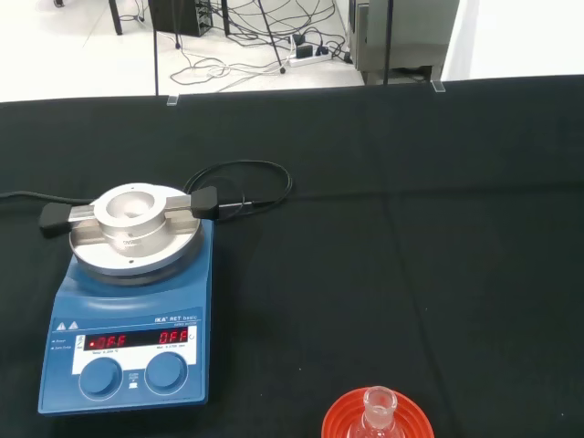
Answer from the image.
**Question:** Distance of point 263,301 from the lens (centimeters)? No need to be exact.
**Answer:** 65

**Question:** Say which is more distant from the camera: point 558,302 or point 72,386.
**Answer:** point 558,302

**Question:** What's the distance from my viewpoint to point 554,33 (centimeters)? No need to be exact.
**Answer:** 150

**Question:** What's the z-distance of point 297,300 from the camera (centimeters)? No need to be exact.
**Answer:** 65

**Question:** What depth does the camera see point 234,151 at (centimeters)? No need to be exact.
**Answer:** 90

